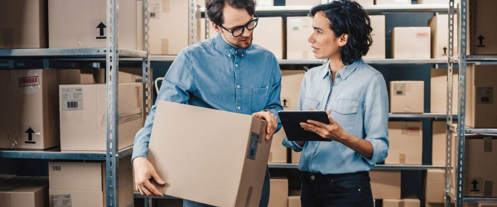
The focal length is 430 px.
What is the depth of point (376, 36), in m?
3.102
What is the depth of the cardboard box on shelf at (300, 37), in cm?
310.7
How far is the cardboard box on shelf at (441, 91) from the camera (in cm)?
313.9
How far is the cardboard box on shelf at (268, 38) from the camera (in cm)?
308.4
